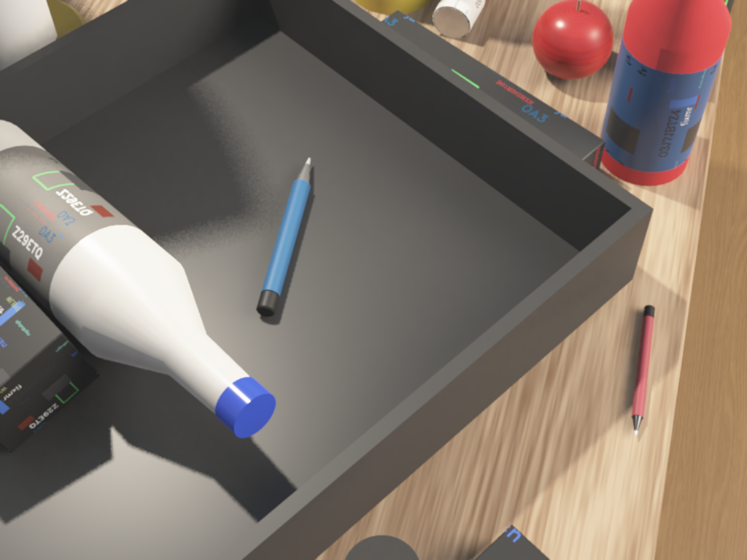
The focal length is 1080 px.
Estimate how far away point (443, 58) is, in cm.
82.0
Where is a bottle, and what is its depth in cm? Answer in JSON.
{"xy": [113, 283], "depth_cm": 62.7}
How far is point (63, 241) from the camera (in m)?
0.650
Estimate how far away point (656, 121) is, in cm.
73.7
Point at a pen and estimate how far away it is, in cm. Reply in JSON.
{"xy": [643, 367], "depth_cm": 68.9}
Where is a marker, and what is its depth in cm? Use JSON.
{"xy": [284, 244], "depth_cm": 74.2}
